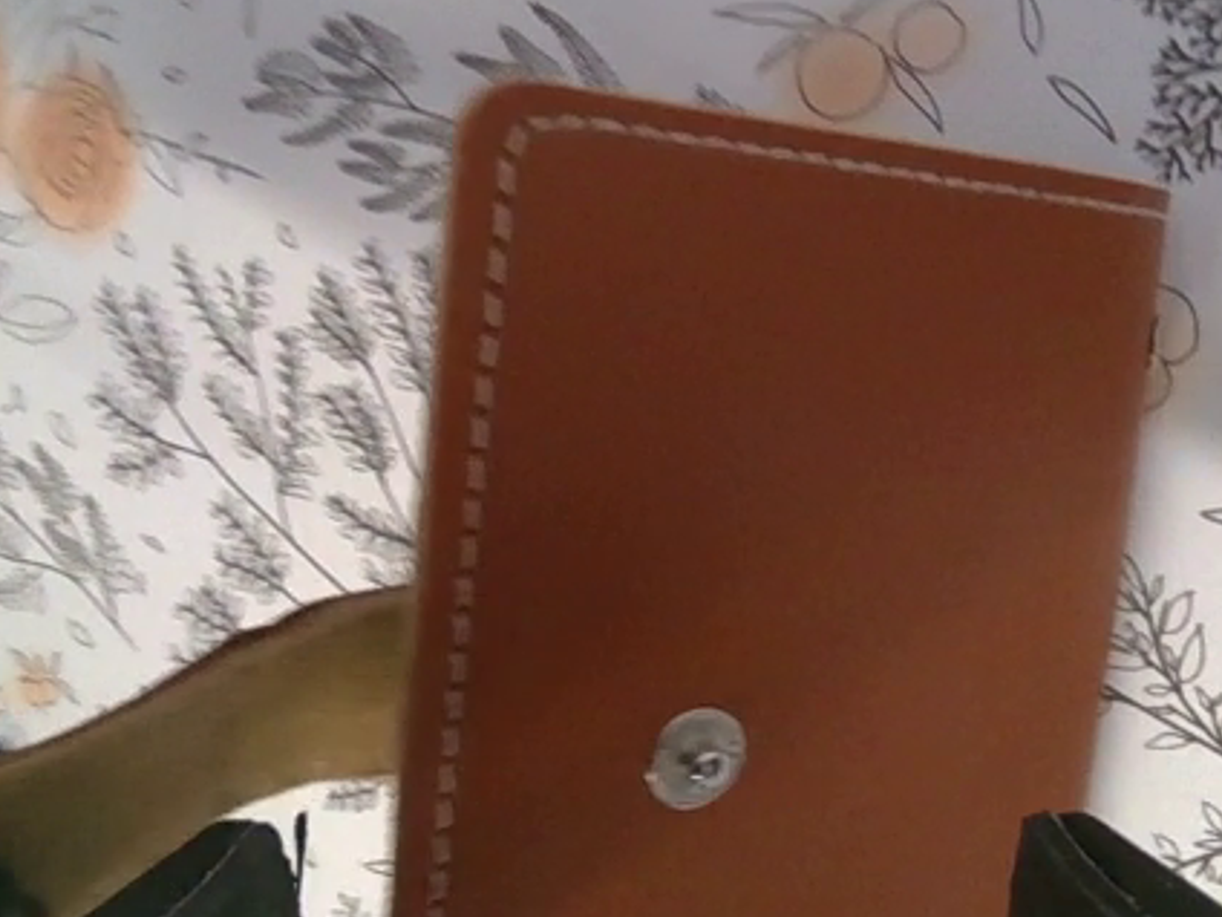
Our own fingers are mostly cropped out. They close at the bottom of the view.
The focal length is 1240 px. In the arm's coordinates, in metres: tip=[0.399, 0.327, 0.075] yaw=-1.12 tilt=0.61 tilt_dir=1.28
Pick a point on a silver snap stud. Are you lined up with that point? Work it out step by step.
Silver snap stud: at (701, 748)
Where the gripper would land if lowered vertically: (732, 834)
Offset right in the picture ≈ -0.003 m
Offset up in the picture ≈ 0.008 m
Picture right, in the arm's axes = (cos(yaw), sin(yaw)) = (cos(-1.12), sin(-1.12)) = (0.436, -0.900)
Picture up, in the arm's axes = (-sin(yaw), cos(yaw)) = (0.900, 0.436)
Move = offset right · picture right + offset up · picture up = -0.003 · (0.436, -0.900) + 0.008 · (0.900, 0.436) = (0.006, 0.006) m
Goal = tip + move = (0.399, 0.327) + (0.006, 0.006) = (0.405, 0.333) m
Distance to move = √(0.006² + 0.006²) = 0.008 m
Lined up (within 0.02 m)? 0.008 < 0.02, so yes
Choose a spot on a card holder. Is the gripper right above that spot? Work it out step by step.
Card holder: at (794, 361)
Where the gripper would land if lowered vertically: (732, 834)
Offset right in the picture ≈ 0.005 m
Offset up in the picture ≈ 0.040 m
Picture right, in the arm's axes = (cos(yaw), sin(yaw)) = (cos(-1.12), sin(-1.12)) = (0.436, -0.900)
Picture up, in the arm's axes = (-sin(yaw), cos(yaw)) = (0.900, 0.436)
Move = offset right · picture right + offset up · picture up = 0.005 · (0.436, -0.900) + 0.040 · (0.900, 0.436) = (0.038, 0.013) m
Goal = tip + move = (0.399, 0.327) + (0.038, 0.013) = (0.437, 0.340) m
Distance to move = √(0.038² + 0.013²) = 0.040 m
Lined up (within 0.02 m)? 0.040 ≥ 0.02, so no
